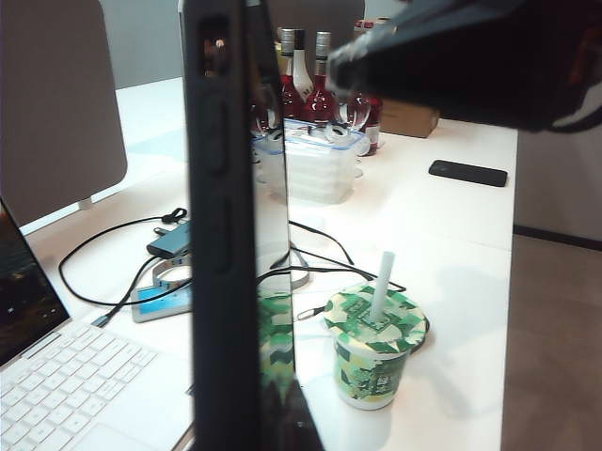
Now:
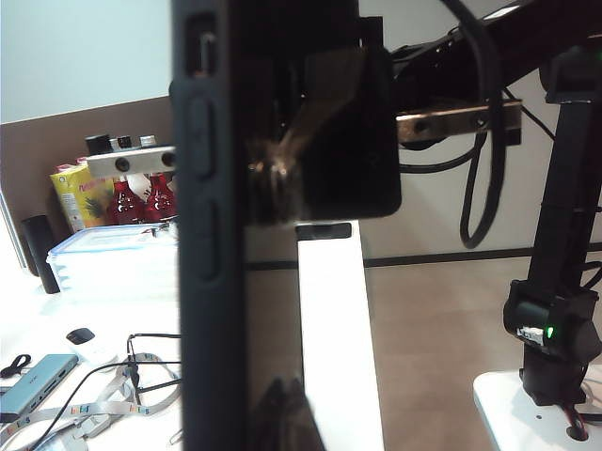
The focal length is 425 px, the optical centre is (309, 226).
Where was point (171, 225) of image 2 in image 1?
[328, 127]
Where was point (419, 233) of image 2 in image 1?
[566, 209]
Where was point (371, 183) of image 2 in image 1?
moved
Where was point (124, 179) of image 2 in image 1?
[290, 74]
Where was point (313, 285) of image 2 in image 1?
[453, 223]
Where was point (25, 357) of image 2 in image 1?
[183, 211]
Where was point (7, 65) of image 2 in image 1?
out of view
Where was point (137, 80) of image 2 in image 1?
out of view
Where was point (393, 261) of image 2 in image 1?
[525, 231]
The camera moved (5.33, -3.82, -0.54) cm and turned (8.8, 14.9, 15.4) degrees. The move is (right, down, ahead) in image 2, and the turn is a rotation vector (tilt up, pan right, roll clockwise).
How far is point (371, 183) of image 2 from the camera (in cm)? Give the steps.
Same point in image 1: it moved, so can't triangulate
Depth ≈ 14.8 cm
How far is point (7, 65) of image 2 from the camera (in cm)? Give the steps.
Same point in image 1: out of view, so can't triangulate
Depth ≈ 217.1 cm
